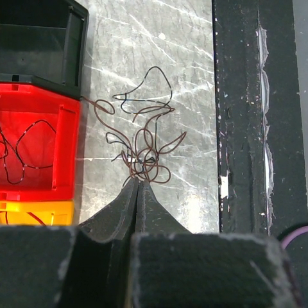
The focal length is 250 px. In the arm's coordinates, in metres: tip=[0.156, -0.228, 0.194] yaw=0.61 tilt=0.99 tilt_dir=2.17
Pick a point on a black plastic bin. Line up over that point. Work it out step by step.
Black plastic bin: at (74, 38)
Going straight down, the gripper lands at: (143, 184)
Offset right in the image ≈ -0.087 m
Offset up in the image ≈ 0.176 m
Image right, in the arm's axes = (cos(yaw), sin(yaw)) = (cos(0.61), sin(0.61)) = (0.820, 0.573)
Image up, in the arm's axes = (-sin(yaw), cos(yaw)) = (-0.573, 0.820)
Move = offset right * image right + offset up * image up = -0.087 * (0.820, 0.573) + 0.176 * (-0.573, 0.820) = (-0.172, 0.094) m
New position = tip + move = (0.156, -0.228) + (-0.172, 0.094) = (-0.016, -0.134) m
Length of the move = sqrt((-0.172)^2 + 0.094^2) = 0.196 m
Lined up before moving (within 0.02 m)? 0.196 >= 0.02, so no
